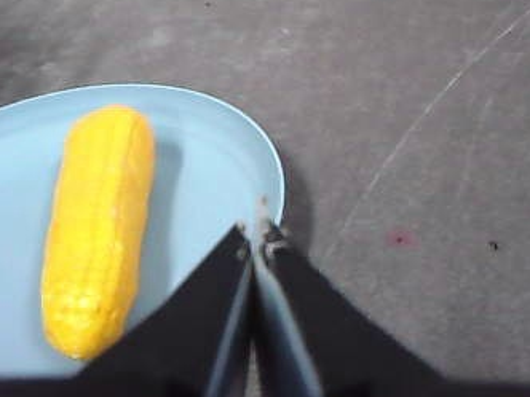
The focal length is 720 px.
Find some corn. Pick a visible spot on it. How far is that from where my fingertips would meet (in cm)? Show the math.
Where the fingertips would meet: at (254, 239), depth ~ 13.4 cm
Corn: at (106, 176), depth ~ 30.0 cm
Ahead = object depth - fingertip depth = 30.0 - 13.4 = 16.6 cm
Right of the fingertips ~ -6.2 cm
Down from the fingertips ~ 0.6 cm
Total distance = sqrt(ahead**2 + right**2 + down**2) = sqrt(16.6**2 + (-6.2)**2 + 0.6**2) = 17.7 cm
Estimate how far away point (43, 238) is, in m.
0.322
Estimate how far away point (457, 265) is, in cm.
28.4
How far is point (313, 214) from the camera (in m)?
0.320
